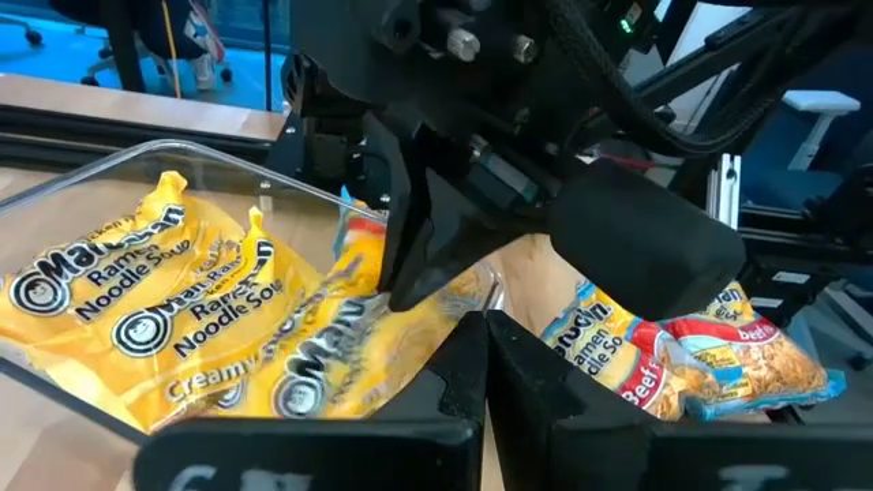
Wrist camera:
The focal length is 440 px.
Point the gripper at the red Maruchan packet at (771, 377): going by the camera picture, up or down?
Down.

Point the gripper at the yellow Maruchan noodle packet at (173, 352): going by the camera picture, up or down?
Down.

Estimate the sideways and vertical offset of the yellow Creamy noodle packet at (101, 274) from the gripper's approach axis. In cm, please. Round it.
Left: 19 centimetres, then down: 3 centimetres.

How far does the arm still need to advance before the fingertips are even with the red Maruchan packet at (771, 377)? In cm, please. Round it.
16 centimetres.

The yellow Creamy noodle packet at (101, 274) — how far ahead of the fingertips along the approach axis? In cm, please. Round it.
11 centimetres.

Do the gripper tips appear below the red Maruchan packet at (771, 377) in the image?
No.

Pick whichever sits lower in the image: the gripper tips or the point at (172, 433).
The point at (172, 433).

